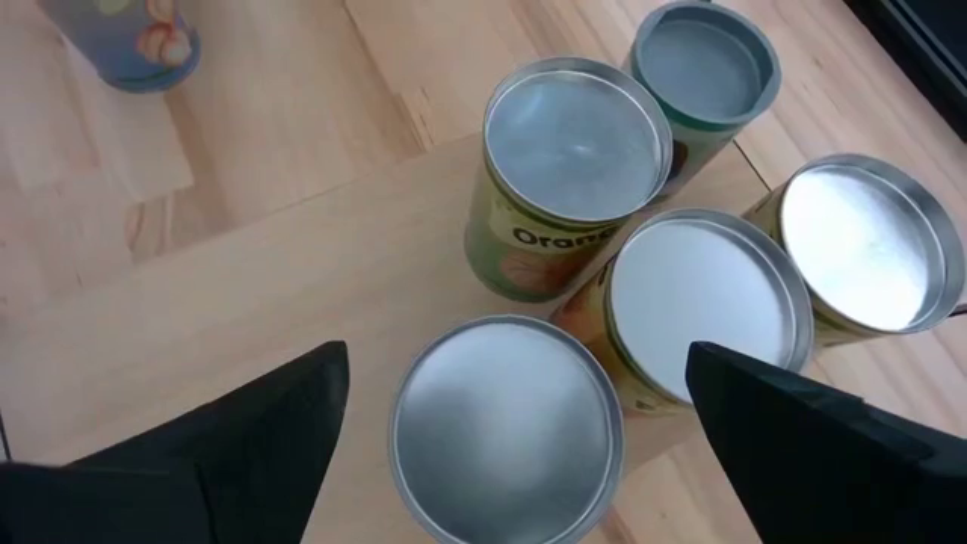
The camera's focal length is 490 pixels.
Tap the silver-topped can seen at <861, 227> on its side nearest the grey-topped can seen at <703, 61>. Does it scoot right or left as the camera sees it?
Right.

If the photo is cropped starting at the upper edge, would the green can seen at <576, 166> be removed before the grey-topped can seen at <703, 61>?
No.

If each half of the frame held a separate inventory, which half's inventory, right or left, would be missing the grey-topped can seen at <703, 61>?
Left.

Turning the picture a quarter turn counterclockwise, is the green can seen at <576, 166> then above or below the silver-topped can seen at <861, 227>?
Below.

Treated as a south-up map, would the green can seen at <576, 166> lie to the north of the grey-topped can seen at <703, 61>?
Yes.

